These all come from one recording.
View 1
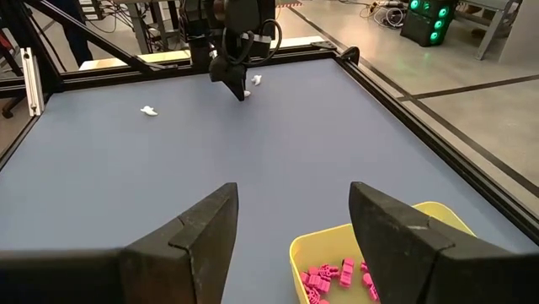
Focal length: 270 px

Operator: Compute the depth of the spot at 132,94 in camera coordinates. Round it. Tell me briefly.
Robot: Estimated at 64 centimeters.
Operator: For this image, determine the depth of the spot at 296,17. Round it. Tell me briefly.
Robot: Estimated at 384 centimeters.
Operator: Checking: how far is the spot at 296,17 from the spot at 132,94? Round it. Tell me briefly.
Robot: approx 370 centimeters
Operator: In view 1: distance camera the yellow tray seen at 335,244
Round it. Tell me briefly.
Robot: Roughly 29 centimeters from the viewpoint.
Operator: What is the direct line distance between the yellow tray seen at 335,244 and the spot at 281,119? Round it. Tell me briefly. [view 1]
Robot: Roughly 30 centimeters.
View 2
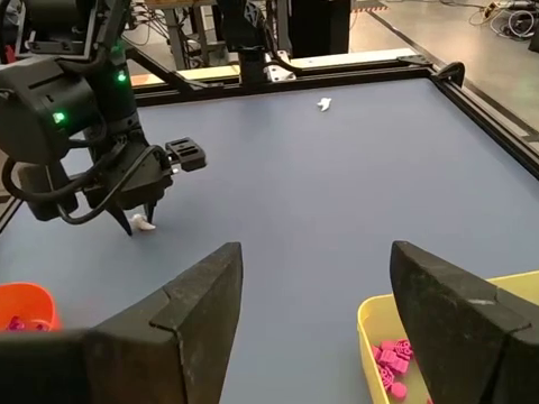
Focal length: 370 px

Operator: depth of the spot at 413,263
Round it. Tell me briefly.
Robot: Approximately 9 centimeters.
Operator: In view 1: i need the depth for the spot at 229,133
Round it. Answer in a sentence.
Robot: The spot at 229,133 sits about 51 centimeters away.
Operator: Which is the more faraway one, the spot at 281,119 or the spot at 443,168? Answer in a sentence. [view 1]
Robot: The spot at 281,119 is more distant.
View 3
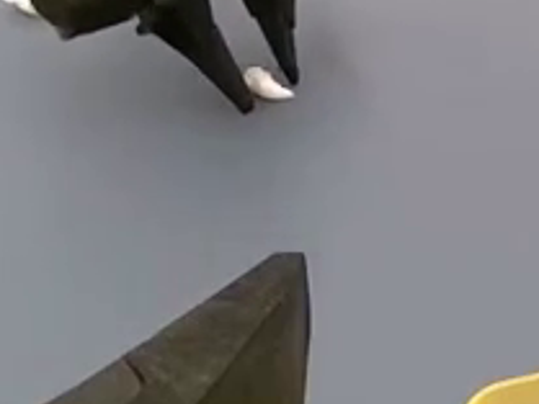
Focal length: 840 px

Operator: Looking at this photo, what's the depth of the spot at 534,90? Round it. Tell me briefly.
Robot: Around 47 centimeters.
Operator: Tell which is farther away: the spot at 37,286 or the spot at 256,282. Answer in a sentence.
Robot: The spot at 37,286 sits farther back.
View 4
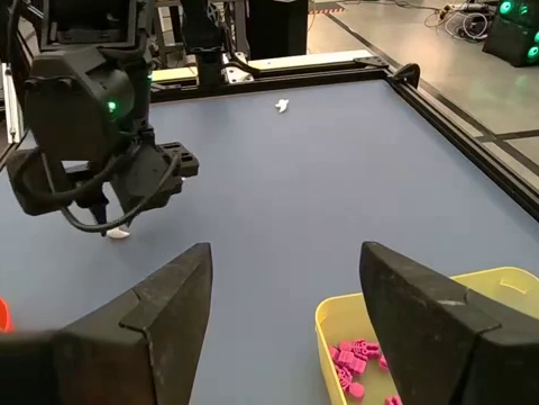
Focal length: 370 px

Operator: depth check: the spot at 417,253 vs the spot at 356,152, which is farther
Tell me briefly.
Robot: The spot at 356,152.
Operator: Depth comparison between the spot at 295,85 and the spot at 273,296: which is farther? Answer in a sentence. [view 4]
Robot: The spot at 295,85 sits farther back.
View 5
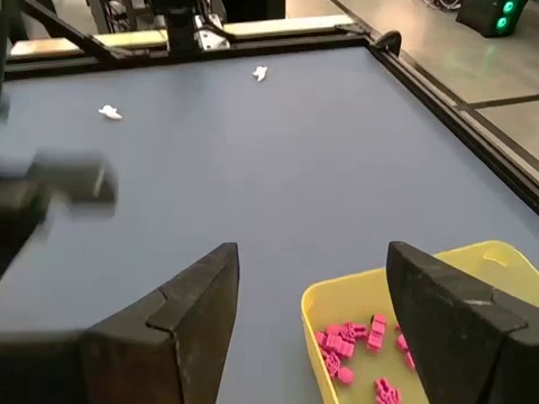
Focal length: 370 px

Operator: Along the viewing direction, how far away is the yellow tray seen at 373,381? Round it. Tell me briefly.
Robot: Roughly 28 centimeters from the viewpoint.
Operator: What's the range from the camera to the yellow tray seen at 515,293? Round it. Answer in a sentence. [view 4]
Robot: I'd estimate 32 centimeters.
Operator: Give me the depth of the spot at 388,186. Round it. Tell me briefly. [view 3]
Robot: Roughly 43 centimeters from the viewpoint.
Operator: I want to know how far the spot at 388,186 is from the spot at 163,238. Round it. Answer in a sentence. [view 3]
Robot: They're about 12 centimeters apart.
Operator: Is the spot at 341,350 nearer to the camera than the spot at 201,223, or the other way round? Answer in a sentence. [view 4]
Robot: The spot at 341,350 is nearer the lens.
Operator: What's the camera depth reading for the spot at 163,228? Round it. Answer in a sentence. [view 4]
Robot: Its depth is about 45 centimeters.
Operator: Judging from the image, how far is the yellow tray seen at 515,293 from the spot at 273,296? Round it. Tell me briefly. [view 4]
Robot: Estimated: 21 centimeters.
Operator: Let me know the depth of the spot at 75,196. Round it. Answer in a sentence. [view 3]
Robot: It's 46 centimeters away.
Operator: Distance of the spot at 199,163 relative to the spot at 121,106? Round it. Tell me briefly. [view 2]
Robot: About 10 centimeters.
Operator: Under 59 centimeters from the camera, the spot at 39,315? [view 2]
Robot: Yes
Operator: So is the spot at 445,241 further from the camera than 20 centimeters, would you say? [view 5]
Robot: Yes
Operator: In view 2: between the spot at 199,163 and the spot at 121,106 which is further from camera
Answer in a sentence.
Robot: My answer is the spot at 199,163.
